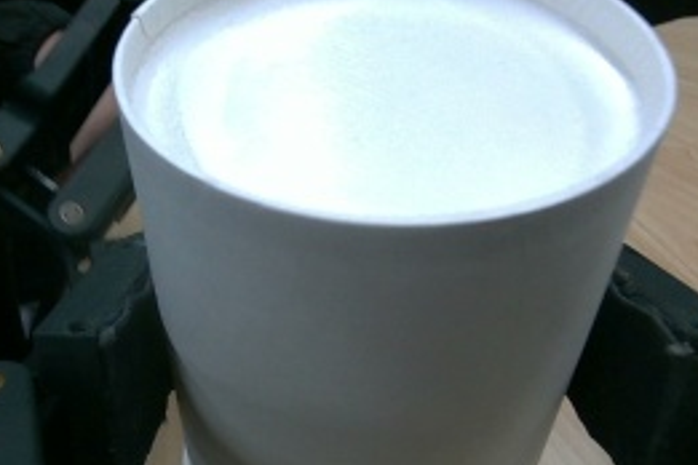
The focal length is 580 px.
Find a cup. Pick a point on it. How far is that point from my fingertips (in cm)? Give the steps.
Where the fingertips would meet: pixel (360, 268), depth ≈ 11.2 cm
Cup: pixel (378, 316), depth ≈ 5.1 cm
Forward = object depth − fingertip depth = 5.1 − 11.2 = -6.1 cm
Right of the fingertips ≈ -0.3 cm
Down from the fingertips ≈ 0.1 cm
Distance = √(forward² + right² + down²) = √((-6.1)² + (-0.3)² + 0.1²) = 6.1 cm
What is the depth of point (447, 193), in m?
0.05
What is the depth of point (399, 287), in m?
0.05
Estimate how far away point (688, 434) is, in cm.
6.6
